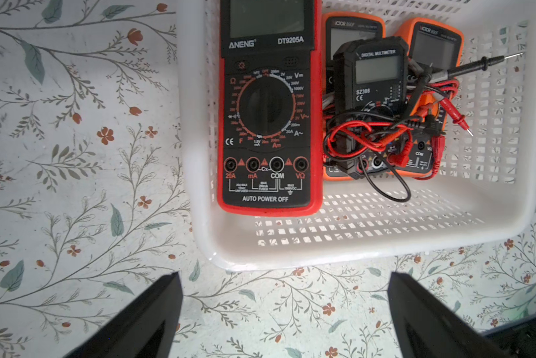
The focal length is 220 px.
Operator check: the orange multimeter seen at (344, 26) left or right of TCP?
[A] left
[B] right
B
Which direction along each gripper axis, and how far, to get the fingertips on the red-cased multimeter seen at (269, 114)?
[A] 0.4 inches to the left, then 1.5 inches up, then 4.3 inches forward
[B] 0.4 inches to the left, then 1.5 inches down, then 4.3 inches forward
A
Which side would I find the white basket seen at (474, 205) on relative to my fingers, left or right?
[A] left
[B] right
B
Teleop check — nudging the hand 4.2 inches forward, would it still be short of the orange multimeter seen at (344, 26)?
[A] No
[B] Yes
B
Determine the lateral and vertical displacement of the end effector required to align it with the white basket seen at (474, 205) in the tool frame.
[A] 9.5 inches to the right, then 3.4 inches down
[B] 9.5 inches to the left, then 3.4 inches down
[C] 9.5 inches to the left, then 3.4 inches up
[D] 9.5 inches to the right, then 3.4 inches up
A
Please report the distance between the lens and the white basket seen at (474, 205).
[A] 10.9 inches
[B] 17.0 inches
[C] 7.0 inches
A
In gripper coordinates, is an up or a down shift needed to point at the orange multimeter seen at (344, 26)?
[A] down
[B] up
B
